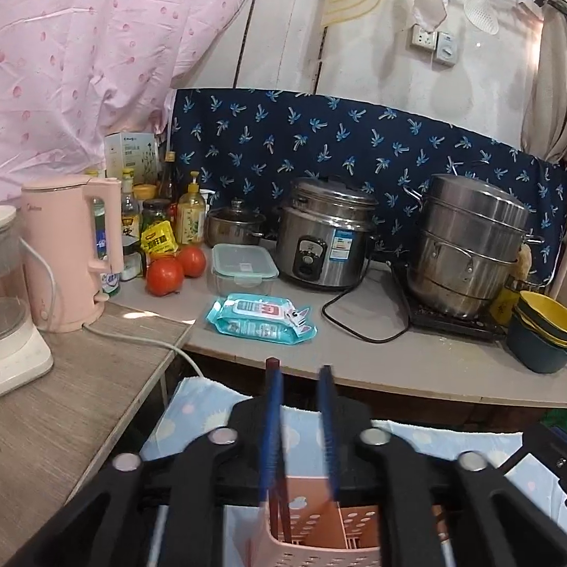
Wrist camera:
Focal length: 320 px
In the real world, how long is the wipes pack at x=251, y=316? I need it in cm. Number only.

19.9

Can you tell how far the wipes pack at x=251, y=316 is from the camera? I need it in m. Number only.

0.577

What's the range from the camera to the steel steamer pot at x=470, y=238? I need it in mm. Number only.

632

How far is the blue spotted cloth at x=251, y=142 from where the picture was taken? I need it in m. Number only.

0.951

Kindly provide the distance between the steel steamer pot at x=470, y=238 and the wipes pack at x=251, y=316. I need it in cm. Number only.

49.7

